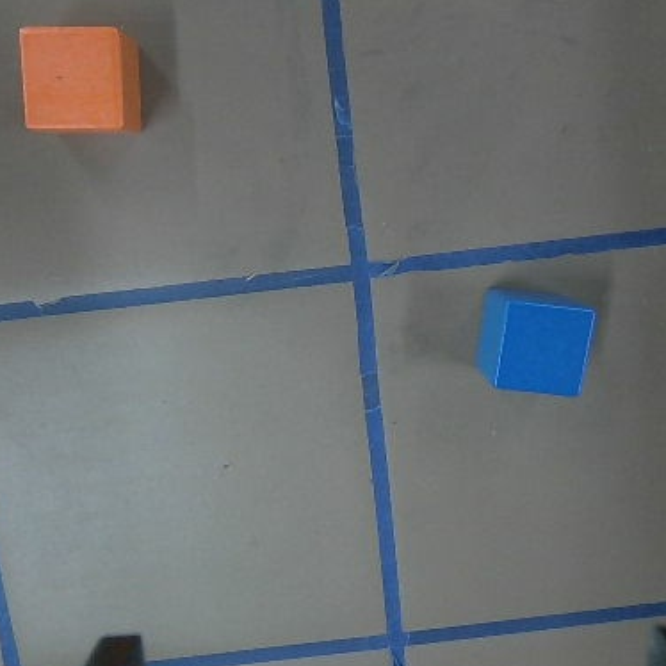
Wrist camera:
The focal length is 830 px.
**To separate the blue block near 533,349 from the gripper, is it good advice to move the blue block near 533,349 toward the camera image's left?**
no

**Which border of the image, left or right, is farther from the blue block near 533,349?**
left

